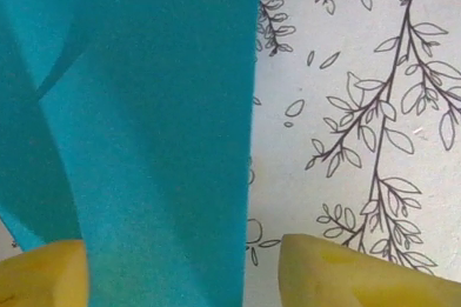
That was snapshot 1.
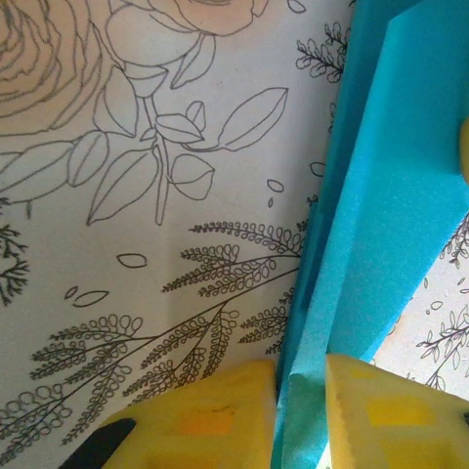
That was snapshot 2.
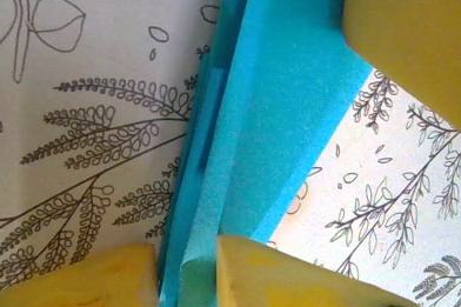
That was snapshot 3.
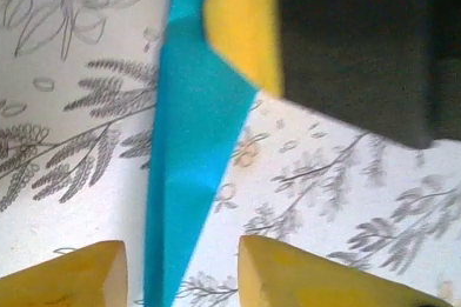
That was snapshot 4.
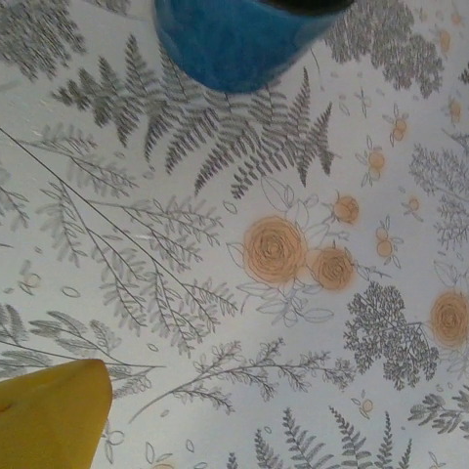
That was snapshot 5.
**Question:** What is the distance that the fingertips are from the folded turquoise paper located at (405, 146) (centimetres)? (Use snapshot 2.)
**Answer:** 6.1

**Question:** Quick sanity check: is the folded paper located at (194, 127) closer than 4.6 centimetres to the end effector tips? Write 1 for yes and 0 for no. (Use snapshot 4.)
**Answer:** 0

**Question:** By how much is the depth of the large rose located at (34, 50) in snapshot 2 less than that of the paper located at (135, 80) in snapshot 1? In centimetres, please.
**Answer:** 5.6

